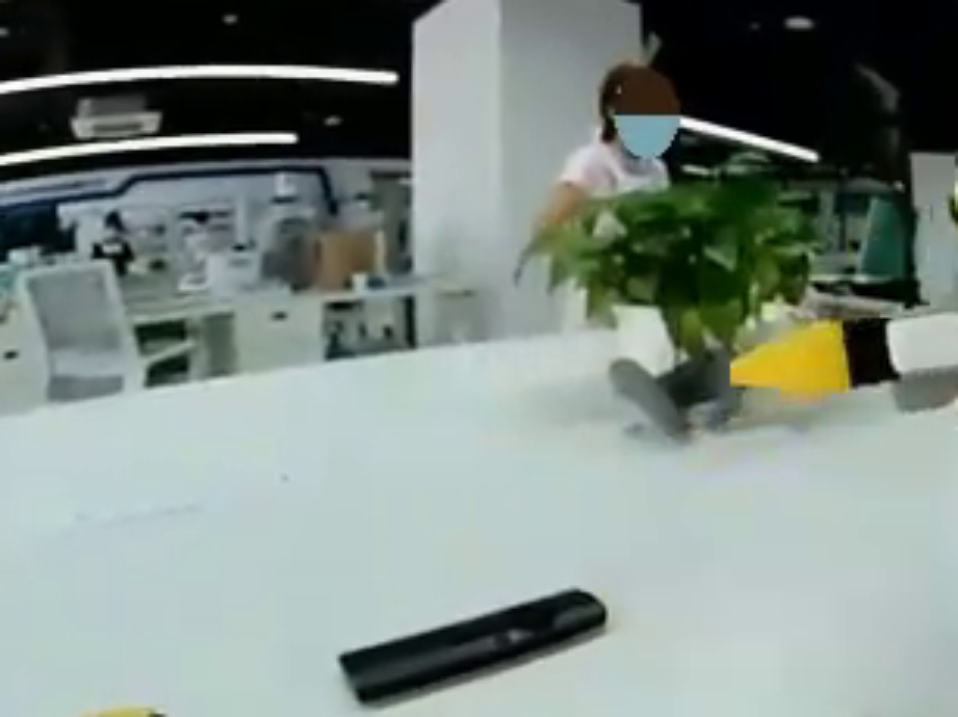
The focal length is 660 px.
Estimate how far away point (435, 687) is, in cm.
31.5
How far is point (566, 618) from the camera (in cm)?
35.5
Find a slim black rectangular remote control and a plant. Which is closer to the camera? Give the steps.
Slim black rectangular remote control: at (400, 668), depth ≈ 31.1 cm
Plant: at (719, 247), depth ≈ 71.6 cm
Depths: 31.1 < 71.6
Closer: slim black rectangular remote control
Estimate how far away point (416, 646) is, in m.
0.329
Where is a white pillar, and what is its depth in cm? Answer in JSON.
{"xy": [513, 54], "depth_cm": 292.6}
